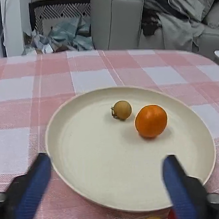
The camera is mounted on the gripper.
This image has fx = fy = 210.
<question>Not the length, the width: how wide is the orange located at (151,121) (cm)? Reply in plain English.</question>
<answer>It measures about 3.8 cm.</answer>
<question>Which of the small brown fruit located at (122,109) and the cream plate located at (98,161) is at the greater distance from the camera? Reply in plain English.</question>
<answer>The small brown fruit is more distant.</answer>
